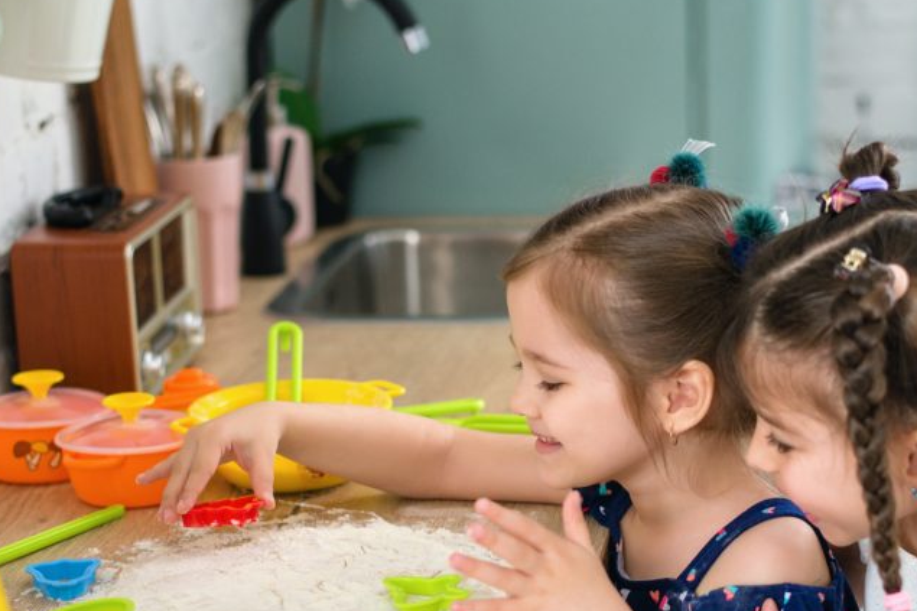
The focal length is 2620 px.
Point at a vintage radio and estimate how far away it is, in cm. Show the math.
Location: (111, 296)
Edges: (19, 357), (198, 240)
Apparent span = √((198 - 19)² + (357 - 240)²) = 214 px
Real span ≈ 18.5 cm
Depth = focal length · real span / apparent span = 2620 · 18.5 / 214 = 226.5 cm
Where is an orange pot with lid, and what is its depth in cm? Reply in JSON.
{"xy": [29, 428], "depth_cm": 211.0}
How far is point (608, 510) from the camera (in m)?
2.056
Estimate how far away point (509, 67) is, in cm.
328.6
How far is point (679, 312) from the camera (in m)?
1.930
